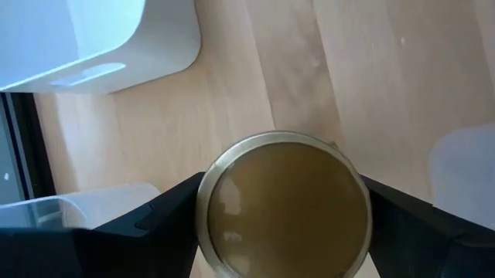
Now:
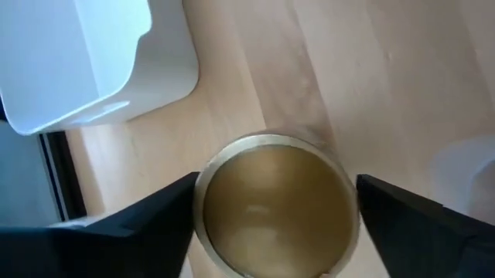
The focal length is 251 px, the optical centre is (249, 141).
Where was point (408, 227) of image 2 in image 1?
on the gripper
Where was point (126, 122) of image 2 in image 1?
[110, 94]
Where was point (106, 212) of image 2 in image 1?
[79, 192]
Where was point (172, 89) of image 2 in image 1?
[173, 57]
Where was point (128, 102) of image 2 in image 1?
[123, 66]
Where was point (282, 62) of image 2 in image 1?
[292, 41]
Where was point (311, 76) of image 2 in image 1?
[321, 59]
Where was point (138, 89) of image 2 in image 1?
[136, 53]
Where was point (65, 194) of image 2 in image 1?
[30, 169]
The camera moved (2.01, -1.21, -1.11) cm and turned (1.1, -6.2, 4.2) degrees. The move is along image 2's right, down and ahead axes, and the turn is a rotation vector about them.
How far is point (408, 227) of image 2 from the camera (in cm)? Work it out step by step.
In image 1: it moves with the camera, so can't triangulate
Depth by eye ≈ 7.3 cm
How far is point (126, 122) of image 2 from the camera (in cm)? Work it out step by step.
In image 1: (110, 94)
Lens distortion: small
With the camera's turn undone = (110, 94) rotated by (-1.1, 6.2, -4.2) degrees = (141, 110)
Shift in x = 141 - 126 = 15 px
Pixels from centre = 141 - 249 = -108 px
Depth = (focal length * move right - pixels from centre * move ahead) / shift = (251 * 2.01 - (-108) * (-1.11)) / 15 = (504.51 - 119.88) / 15 = 384.63 / 15 = 25.6 cm
